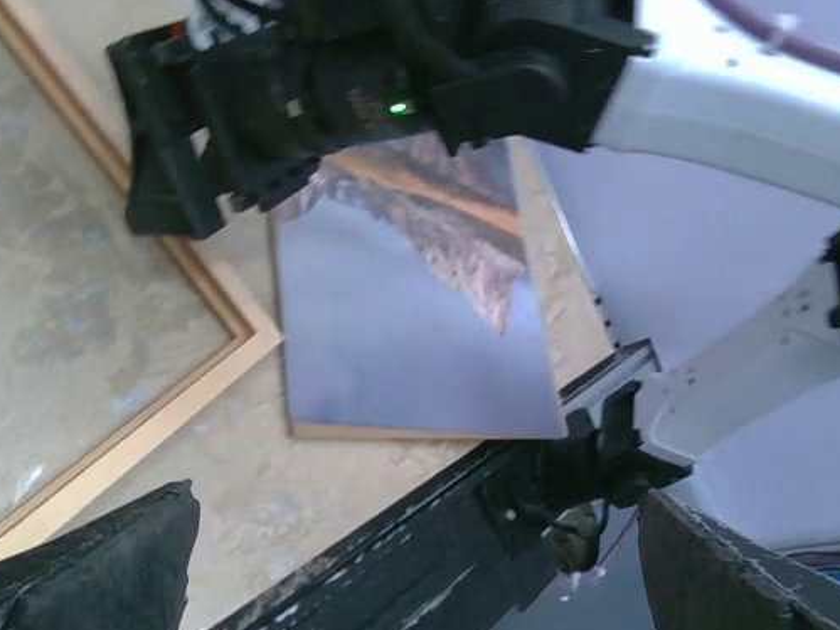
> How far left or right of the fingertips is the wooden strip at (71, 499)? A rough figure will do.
20 centimeters to the left.
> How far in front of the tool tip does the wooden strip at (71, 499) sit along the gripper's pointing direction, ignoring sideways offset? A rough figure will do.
13 centimeters.
